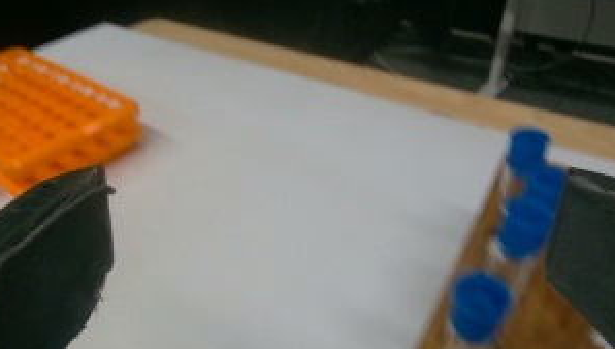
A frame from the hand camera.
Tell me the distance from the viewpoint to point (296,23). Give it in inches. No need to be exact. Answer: 66 inches.
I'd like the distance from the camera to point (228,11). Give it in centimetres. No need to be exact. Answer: 171 centimetres.
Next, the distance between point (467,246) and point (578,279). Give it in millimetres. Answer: 128 millimetres.
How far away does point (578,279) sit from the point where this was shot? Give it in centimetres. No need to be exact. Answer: 8 centimetres.
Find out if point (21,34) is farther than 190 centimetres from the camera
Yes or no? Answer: No.
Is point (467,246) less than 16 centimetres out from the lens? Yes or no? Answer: No.
